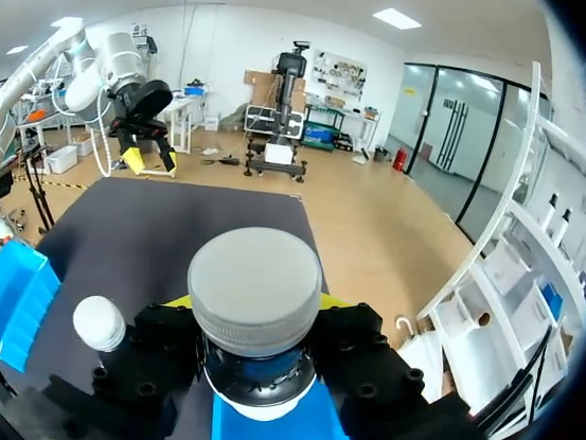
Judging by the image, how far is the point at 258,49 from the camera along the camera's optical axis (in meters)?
3.031

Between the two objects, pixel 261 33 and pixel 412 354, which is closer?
pixel 412 354

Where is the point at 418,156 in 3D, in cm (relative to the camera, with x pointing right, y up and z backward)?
(233.8, 112.5, -356.2)

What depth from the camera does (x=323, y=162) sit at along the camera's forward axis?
3.243 metres

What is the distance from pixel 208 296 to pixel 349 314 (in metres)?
0.055

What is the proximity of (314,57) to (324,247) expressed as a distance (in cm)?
347.5

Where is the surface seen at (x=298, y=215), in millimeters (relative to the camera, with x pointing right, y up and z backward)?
(15, 12, -621)

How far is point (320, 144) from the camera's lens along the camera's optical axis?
3723 mm

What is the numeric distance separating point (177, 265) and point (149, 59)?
422.4 centimetres

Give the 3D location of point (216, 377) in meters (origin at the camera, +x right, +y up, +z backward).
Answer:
(-0.033, -0.074, -0.081)

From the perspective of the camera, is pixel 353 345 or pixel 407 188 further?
pixel 407 188

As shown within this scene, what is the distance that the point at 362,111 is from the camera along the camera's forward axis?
13.111 ft

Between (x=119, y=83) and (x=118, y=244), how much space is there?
33.4 centimetres

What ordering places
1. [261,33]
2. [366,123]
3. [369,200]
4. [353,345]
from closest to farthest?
[353,345] < [369,200] < [261,33] < [366,123]

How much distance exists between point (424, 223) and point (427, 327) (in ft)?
5.170

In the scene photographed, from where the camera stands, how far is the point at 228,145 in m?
2.999

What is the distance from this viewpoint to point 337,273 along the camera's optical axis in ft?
5.091

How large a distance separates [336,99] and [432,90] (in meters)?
1.899

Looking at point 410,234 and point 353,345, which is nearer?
point 353,345

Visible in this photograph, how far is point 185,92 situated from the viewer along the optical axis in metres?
2.393

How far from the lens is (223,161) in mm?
2551

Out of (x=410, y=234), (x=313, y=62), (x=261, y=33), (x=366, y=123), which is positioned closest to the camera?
(x=410, y=234)

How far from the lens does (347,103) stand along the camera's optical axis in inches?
152.11
